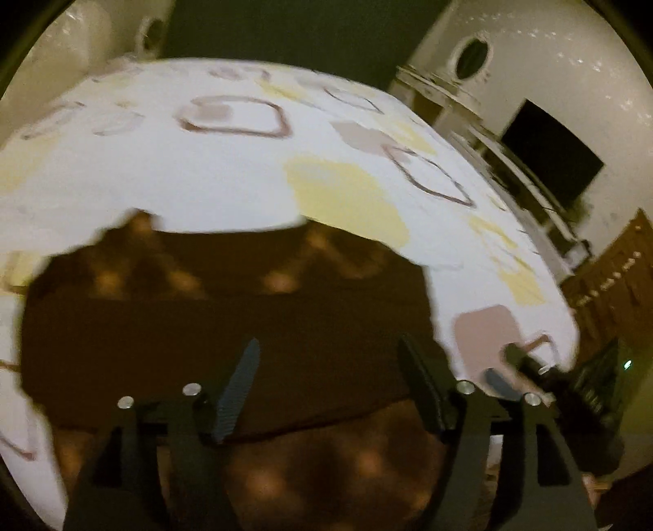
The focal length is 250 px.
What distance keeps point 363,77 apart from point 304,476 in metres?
3.166

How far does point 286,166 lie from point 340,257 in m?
0.192

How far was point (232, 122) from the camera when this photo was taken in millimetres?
410

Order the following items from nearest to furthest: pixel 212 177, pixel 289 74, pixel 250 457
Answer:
pixel 250 457
pixel 212 177
pixel 289 74

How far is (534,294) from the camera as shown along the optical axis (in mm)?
421

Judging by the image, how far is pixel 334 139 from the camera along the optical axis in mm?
487

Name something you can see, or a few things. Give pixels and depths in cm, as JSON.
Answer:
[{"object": "plaid garment", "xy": [228, 326], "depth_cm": 18.7}]

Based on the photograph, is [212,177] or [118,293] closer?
[118,293]

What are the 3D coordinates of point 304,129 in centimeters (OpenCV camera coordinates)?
(-5.3, -31.6, 47.4)

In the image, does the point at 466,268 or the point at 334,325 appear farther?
the point at 466,268

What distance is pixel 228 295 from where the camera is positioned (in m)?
0.204

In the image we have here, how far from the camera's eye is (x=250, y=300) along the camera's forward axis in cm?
21.0

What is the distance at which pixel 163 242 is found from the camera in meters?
0.196

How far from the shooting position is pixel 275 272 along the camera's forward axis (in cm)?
23.8

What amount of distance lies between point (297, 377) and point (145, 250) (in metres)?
0.180

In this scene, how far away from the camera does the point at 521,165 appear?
1199 millimetres

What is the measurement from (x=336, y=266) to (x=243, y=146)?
0.278 m

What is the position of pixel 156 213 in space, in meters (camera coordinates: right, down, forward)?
(-0.201, -0.073, 0.234)
